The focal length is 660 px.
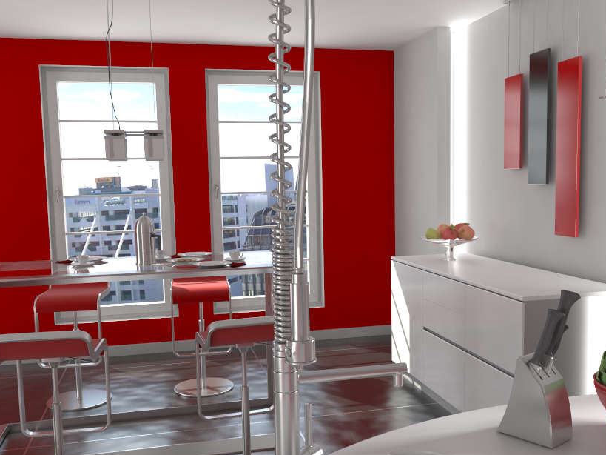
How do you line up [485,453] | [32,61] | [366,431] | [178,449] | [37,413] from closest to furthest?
[485,453]
[178,449]
[366,431]
[37,413]
[32,61]

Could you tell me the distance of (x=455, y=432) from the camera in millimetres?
1438

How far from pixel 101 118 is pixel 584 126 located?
3.80 m

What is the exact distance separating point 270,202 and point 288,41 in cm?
139

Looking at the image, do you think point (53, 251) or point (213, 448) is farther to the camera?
point (53, 251)

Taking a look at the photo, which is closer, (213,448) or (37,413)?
(213,448)

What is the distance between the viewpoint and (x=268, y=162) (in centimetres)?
590

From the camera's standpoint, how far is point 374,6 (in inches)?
175

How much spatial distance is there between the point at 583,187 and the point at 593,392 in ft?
3.79

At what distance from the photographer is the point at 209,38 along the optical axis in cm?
536

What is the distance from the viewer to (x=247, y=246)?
19.4 feet

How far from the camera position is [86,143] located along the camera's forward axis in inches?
219

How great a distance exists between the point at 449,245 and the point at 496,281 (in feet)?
3.10

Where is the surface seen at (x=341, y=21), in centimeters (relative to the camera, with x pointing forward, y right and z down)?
(484, 28, -150)

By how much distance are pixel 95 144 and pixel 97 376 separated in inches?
75.5

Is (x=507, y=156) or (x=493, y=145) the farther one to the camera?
(x=493, y=145)

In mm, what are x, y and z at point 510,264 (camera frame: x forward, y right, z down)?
(4246, 1361, 240)

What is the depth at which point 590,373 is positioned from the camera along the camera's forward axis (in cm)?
318

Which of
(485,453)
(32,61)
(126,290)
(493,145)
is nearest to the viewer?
(485,453)

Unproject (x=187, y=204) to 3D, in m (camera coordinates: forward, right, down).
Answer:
(5.65, -0.98, -0.19)

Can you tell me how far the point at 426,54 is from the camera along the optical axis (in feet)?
17.2

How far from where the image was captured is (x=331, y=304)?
19.6 ft

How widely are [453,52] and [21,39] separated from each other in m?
3.41
